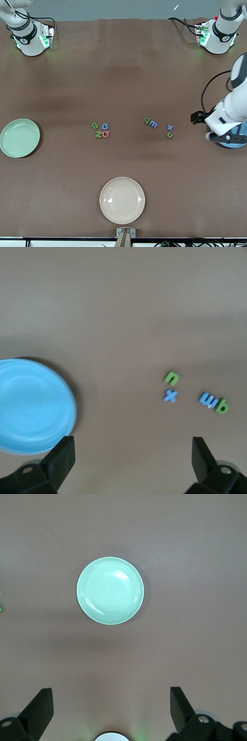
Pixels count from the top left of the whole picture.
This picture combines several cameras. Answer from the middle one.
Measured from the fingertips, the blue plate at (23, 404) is 32.8 cm away.
